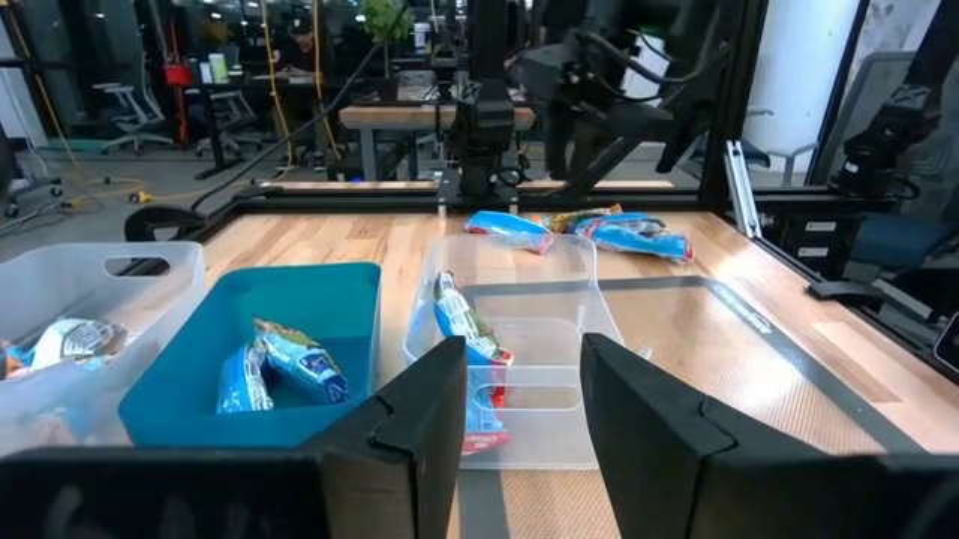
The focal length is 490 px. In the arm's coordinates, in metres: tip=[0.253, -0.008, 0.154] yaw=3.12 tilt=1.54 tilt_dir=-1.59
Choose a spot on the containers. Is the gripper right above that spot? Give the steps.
Containers: pixel (510, 333)
Going straight down, the gripper lands: below the image
Gap right in the image: about 0.011 m
Gap up in the image: about 0.290 m
Image right, in the arm's axes = (cos(yaw), sin(yaw)) = (cos(3.12), sin(3.12)) = (-1.000, 0.022)
Image up, in the arm's axes = (-sin(yaw), cos(yaw)) = (-0.022, -1.000)
Move = gap right * image right + gap up * image up = 0.011 * (-1.000, 0.022) + 0.290 * (-0.022, -1.000) = (-0.017, -0.290) m
New position = tip + move = (0.253, -0.008) + (-0.017, -0.290) = (0.236, -0.298) m
Distance to move = sqrt((-0.017)^2 + (-0.290)^2) = 0.290 m
Lined up (within 0.02 m)? 0.290 >= 0.02, so no
